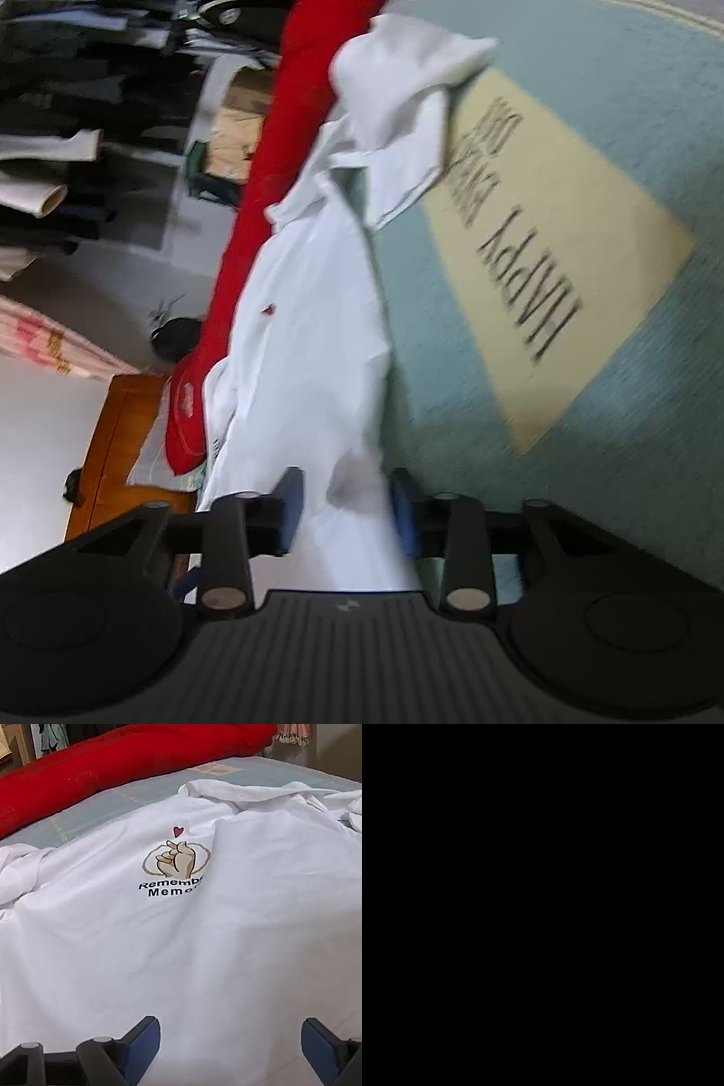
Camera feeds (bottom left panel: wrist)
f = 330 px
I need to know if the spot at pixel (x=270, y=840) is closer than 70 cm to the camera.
yes
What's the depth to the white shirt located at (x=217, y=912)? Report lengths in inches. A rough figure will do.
approximately 11 in
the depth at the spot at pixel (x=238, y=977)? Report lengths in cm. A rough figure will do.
approximately 22 cm
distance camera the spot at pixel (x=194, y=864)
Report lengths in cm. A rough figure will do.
approximately 35 cm
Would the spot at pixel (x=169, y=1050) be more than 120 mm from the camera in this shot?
yes
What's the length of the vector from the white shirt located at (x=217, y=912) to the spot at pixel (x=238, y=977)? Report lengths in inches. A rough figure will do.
approximately 3 in
